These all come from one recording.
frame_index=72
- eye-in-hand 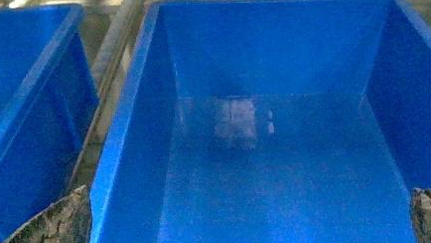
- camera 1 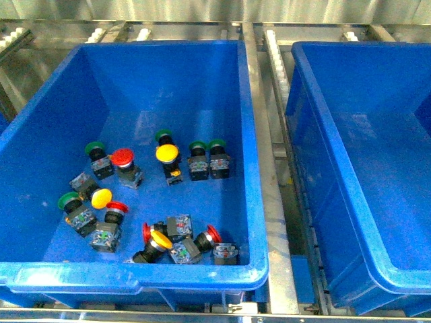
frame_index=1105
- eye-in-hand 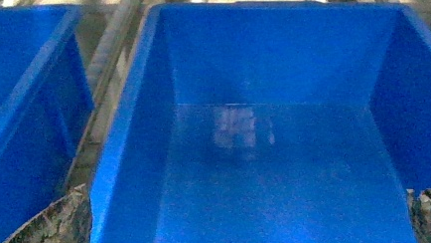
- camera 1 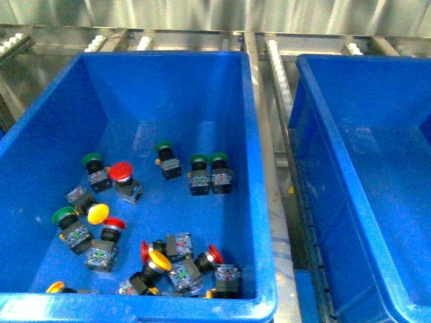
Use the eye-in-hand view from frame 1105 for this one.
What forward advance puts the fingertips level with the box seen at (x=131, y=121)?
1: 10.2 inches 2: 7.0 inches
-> 1
